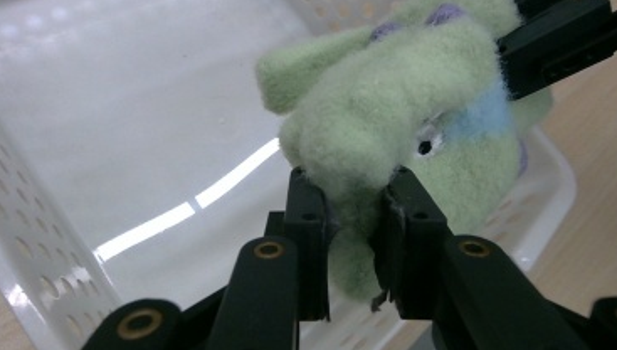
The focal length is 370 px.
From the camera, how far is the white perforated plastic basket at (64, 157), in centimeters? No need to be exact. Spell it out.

Twenty centimetres

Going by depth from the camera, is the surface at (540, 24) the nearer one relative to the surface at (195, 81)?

Yep

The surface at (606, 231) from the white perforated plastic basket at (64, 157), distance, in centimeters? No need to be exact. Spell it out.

Thirty-seven centimetres

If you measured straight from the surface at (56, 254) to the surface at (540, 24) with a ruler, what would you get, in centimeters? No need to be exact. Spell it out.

Nineteen centimetres

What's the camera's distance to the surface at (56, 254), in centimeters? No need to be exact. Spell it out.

Fourteen centimetres

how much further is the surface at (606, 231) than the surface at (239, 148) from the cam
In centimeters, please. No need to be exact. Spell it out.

Five centimetres

